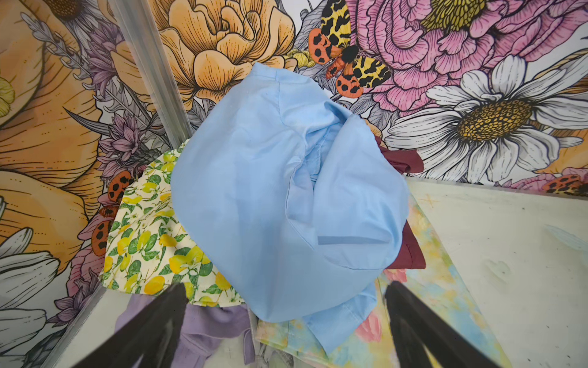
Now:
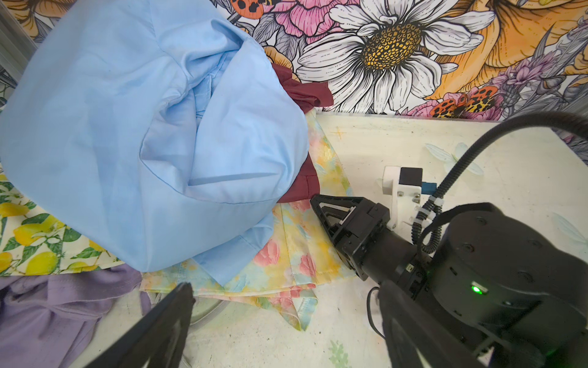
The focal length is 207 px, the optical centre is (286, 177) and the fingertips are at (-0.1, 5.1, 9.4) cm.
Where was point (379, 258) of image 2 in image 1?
out of view
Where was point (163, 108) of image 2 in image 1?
[293, 173]
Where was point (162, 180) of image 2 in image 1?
[304, 239]
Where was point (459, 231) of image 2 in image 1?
out of view
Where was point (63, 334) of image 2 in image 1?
[183, 364]
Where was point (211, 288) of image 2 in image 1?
[317, 354]
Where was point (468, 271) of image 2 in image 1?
out of view
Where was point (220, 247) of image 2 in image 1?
[329, 310]
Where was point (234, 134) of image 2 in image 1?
[343, 198]
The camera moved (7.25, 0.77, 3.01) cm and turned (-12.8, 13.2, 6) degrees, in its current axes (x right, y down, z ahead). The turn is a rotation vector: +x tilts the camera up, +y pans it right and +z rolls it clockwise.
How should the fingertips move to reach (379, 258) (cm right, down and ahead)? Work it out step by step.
Match in image 1: out of view, so can't triangulate
Estimated depth ≈ 21.7 cm
Right of the camera ≈ 9.8 cm
Down from the camera ≈ 8.0 cm
From the fingertips = (right, down, depth) − fingertips = (9.8, 8.0, 21.7) − (-0.1, 5.1, 9.4) = (9.9, 2.9, 12.3) cm
Between the fingers? no
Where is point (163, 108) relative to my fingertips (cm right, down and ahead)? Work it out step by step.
Match in image 1: (293, 173)
Lens distortion: small
Without the rotation = (293, 173) rotated by (12.8, -13.2, -6) degrees = (241, 127)
Parallax in x = 241 − 163 = 78 px
Pixels from centre = 241 − 286 = -45 px
Depth = (focal length × move right − pixels from centre × move ahead) ÷ parallax = (207 × 7.25 − (-45) × 3.01) ÷ 78 = (1500.75 − (-135.45)) ÷ 78 = 1636.2 ÷ 78 = 21.0 cm
Right of the camera ≈ -12.5 cm
Down from the camera ≈ -6.5 cm
From the fingertips = (right, down, depth) − fingertips = (-12.5, -6.5, 21.0) − (-0.1, 5.1, 9.4) = (-12.4, -11.6, 11.6) cm
Between the fingers? no
